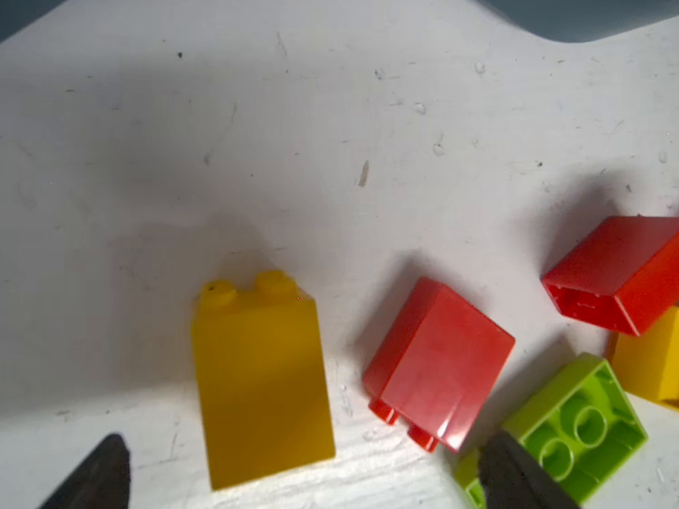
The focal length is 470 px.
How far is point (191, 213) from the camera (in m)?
0.143
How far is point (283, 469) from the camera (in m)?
0.118
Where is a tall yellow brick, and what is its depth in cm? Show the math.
Position in the image: (259, 386)
Edge pixels: (197, 387), (324, 369)
Apparent size = √((324 − 197)² + (387 − 369)²) = 128 px
True size ≈ 3.2 cm
Depth = focal length × true size ÷ apparent size = 470 × 3.2 ÷ 128 = 11.8 cm
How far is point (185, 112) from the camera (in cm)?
14.4
